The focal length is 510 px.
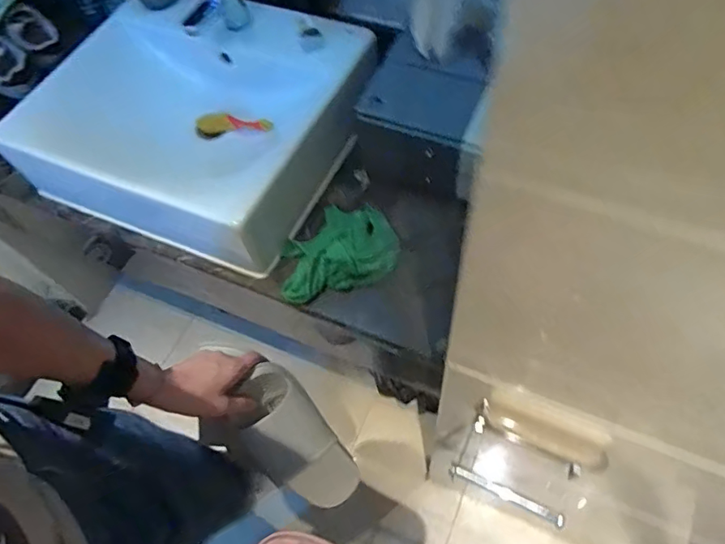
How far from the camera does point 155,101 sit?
0.86 meters

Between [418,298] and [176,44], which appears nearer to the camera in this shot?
[418,298]

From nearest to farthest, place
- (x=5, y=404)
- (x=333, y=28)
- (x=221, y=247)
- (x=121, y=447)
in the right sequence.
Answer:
(x=5, y=404), (x=121, y=447), (x=333, y=28), (x=221, y=247)

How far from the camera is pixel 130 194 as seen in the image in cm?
89.4

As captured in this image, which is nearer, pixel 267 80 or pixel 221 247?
pixel 267 80

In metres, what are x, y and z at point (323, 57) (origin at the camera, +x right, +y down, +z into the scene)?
(-0.060, -0.338, 0.822)

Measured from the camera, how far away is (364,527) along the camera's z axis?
1180mm

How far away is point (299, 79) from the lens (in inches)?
33.13

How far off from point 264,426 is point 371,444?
702 millimetres

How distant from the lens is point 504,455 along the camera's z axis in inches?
48.20

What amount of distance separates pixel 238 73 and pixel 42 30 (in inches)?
16.40

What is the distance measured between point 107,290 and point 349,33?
2.960 feet

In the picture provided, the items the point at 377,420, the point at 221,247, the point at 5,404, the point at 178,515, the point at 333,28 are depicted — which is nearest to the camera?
the point at 5,404

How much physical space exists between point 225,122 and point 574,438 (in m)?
0.71

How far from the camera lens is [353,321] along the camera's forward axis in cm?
73.3

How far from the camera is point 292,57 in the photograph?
84.0 centimetres

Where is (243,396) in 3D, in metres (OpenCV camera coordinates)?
(-0.141, 0.149, 0.611)

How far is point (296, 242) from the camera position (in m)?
0.78

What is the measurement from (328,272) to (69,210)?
0.47 meters

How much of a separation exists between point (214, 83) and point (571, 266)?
26.02 inches

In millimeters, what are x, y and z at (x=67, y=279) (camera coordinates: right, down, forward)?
(-715, 19, 1274)

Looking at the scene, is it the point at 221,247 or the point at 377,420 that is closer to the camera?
the point at 221,247

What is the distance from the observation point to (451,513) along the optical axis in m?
1.17
